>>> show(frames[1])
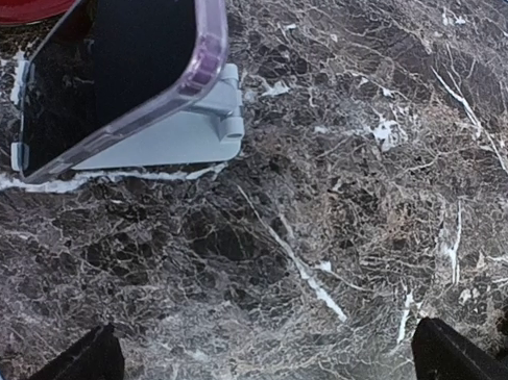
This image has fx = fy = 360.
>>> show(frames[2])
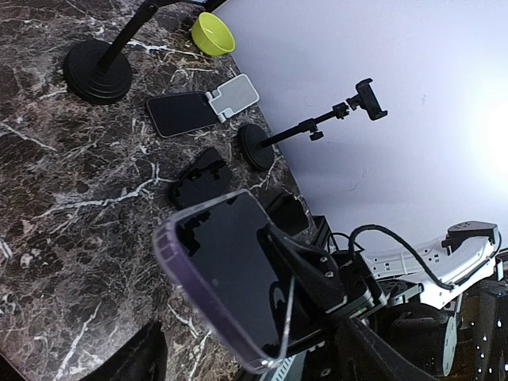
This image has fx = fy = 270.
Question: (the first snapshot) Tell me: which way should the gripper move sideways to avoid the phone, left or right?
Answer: right

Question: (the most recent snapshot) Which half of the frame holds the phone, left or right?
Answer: left

